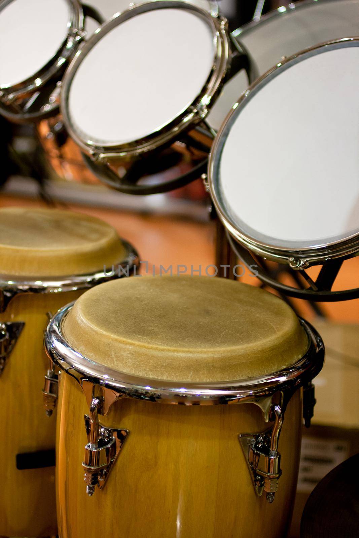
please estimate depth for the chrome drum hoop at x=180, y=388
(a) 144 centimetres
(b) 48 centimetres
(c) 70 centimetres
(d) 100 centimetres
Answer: (c)
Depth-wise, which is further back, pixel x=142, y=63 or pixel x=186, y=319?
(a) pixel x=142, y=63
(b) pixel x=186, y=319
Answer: (a)
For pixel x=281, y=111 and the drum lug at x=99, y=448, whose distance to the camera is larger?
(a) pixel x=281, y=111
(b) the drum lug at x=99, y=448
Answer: (a)
